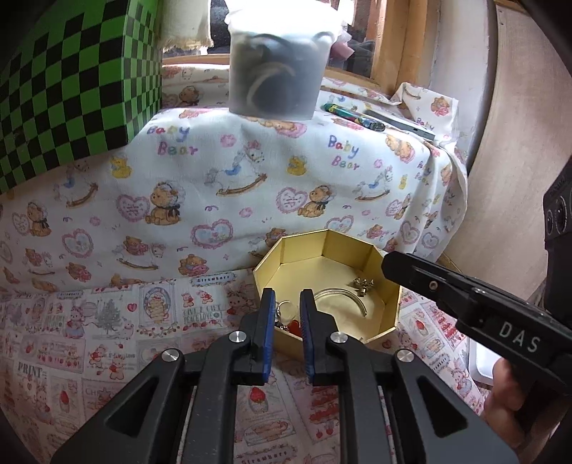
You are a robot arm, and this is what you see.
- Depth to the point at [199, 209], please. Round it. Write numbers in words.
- Sixteen centimetres
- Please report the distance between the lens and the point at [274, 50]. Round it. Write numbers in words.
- Eleven centimetres
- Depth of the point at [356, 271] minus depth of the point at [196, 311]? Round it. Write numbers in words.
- Five centimetres
